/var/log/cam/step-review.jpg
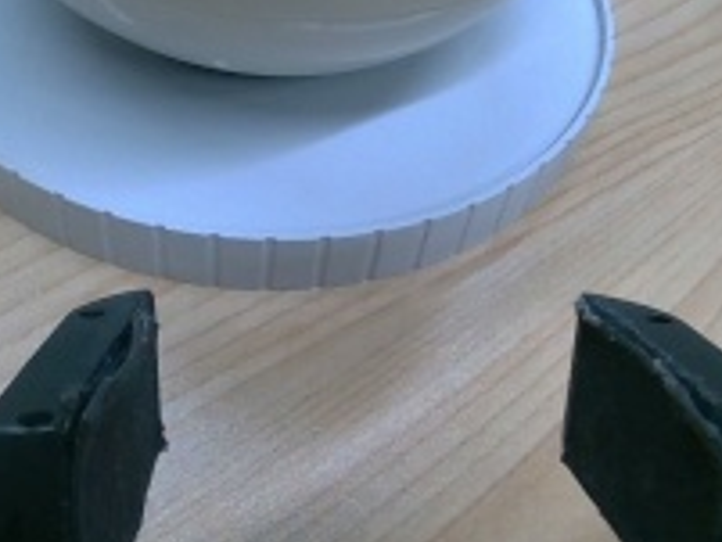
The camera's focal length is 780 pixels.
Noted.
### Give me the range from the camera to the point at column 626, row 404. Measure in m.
approximately 0.086 m

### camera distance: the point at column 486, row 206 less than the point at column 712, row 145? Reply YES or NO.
YES

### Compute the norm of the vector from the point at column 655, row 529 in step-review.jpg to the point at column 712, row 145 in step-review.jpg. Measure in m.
approximately 0.139 m

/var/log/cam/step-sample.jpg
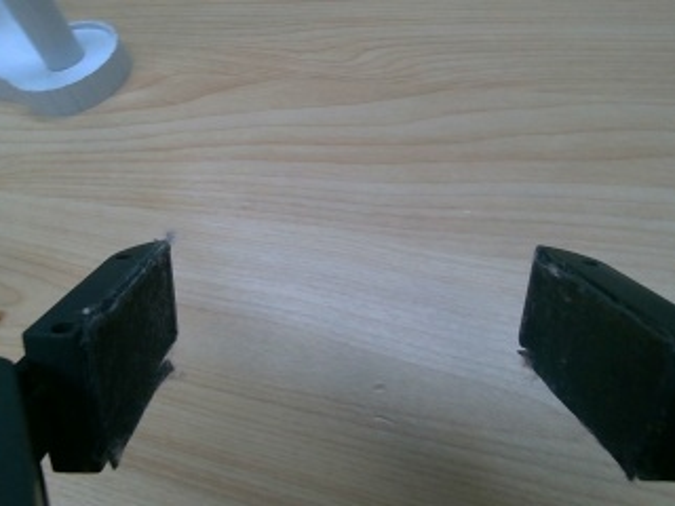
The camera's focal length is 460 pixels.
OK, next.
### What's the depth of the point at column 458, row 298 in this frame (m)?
approximately 0.151 m

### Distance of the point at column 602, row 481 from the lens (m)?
approximately 0.121 m

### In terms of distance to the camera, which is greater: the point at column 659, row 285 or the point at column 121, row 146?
the point at column 121, row 146

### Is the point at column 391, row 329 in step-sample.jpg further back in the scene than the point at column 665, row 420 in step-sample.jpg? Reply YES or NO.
YES

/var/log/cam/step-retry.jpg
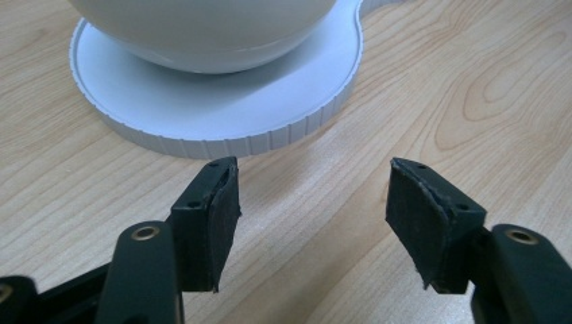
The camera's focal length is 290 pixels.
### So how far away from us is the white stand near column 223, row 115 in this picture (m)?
approximately 0.144 m

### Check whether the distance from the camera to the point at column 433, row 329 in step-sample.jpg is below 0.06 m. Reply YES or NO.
NO

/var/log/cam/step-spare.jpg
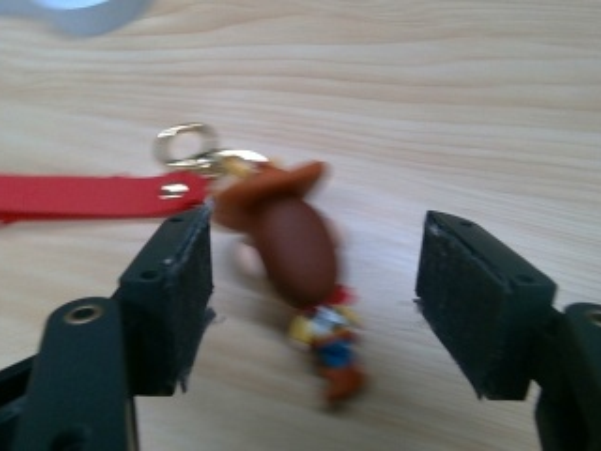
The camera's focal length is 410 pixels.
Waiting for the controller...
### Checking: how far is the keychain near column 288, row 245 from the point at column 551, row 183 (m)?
approximately 0.106 m

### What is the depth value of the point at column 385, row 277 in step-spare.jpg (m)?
approximately 0.140 m

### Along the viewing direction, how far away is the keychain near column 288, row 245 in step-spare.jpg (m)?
approximately 0.122 m

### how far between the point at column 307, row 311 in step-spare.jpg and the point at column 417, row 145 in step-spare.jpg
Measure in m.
approximately 0.084 m

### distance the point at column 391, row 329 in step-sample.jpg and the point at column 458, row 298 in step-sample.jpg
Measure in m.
approximately 0.025 m

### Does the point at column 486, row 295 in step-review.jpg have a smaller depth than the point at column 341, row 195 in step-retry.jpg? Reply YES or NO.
NO

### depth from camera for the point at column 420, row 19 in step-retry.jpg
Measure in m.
approximately 0.211 m

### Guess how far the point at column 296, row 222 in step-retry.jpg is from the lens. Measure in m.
approximately 0.130 m

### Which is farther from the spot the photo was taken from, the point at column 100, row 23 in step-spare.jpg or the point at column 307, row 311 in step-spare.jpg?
the point at column 100, row 23 in step-spare.jpg

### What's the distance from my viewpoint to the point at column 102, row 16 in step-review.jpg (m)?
approximately 0.138 m

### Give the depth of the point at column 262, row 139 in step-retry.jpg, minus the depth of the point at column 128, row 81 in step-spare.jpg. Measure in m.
-0.046 m

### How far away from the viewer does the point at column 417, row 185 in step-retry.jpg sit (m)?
approximately 0.082 m

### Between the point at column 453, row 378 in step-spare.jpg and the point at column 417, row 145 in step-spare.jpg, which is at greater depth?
the point at column 417, row 145 in step-spare.jpg

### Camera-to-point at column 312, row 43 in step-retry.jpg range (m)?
approximately 0.173 m

